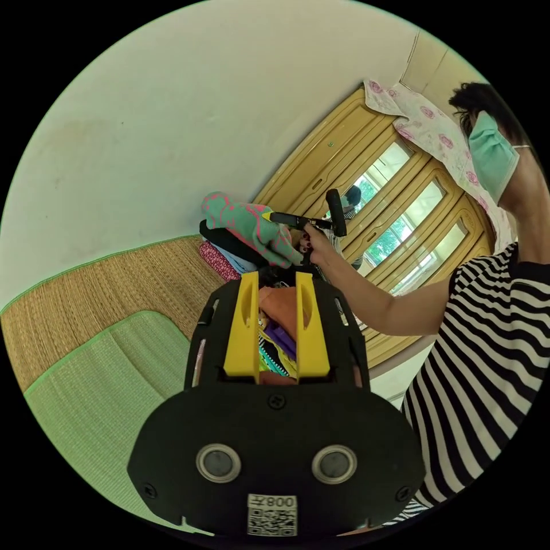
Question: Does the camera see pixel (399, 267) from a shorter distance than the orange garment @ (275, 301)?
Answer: no

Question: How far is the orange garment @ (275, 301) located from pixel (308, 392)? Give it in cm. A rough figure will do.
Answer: 45 cm

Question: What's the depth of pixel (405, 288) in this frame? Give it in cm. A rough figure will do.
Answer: 105 cm

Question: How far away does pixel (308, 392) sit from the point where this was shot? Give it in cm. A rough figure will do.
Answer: 5 cm

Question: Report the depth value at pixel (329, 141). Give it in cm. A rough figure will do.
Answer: 81 cm

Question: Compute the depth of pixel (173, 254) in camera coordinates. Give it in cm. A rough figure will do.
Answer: 72 cm

